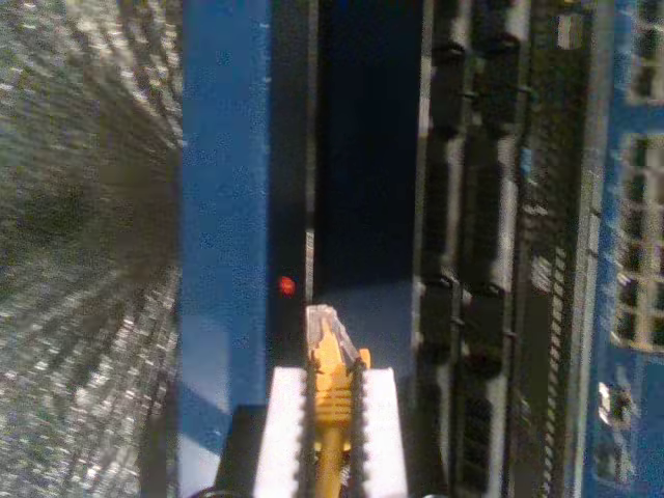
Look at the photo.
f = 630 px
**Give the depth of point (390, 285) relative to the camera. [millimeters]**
340 millimeters

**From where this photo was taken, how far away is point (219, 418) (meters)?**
0.384 meters

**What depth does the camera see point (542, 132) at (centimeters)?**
26.9 centimeters

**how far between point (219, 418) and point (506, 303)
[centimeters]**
19.5 centimeters

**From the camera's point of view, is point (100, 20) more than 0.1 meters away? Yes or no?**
yes

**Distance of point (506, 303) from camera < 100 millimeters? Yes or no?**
no

